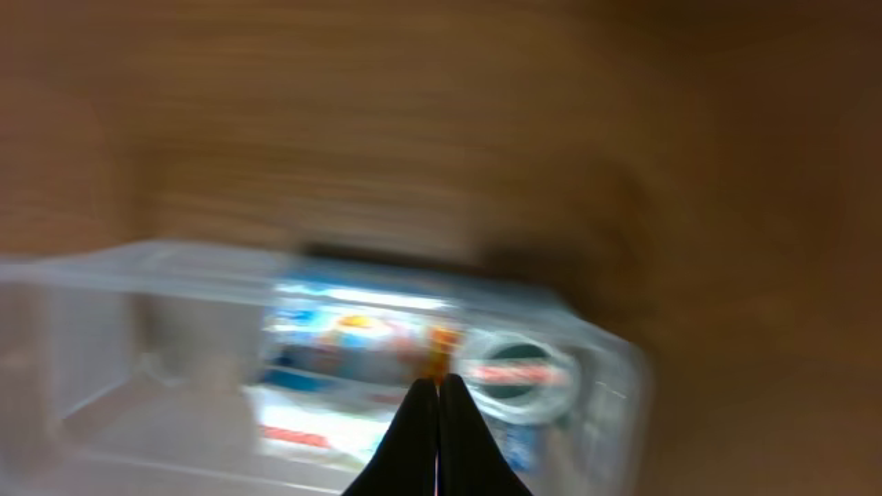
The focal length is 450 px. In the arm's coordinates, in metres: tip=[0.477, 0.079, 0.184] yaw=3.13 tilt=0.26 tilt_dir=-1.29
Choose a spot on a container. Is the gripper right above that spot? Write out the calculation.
Container: at (139, 342)
Where the gripper would land: (462, 248)
Gap right in the image ≈ -0.234 m
Gap up in the image ≈ -0.075 m
Image right, in the arm's axes = (cos(yaw), sin(yaw)) = (cos(3.13), sin(3.13)) = (-1.000, 0.012)
Image up, in the arm's axes = (-sin(yaw), cos(yaw)) = (-0.012, -1.000)
Move = gap right · image right + gap up · image up = -0.234 · (-1.000, 0.012) + (-0.075) · (-0.012, -1.000) = (0.235, 0.072) m
Target = tip + move = (0.477, 0.079) + (0.235, 0.072) = (0.712, 0.151) m
Length of the move = √(0.235² + 0.072²) = 0.246 m
Lined up (within 0.02 m)? 0.246 ≥ 0.02, so no
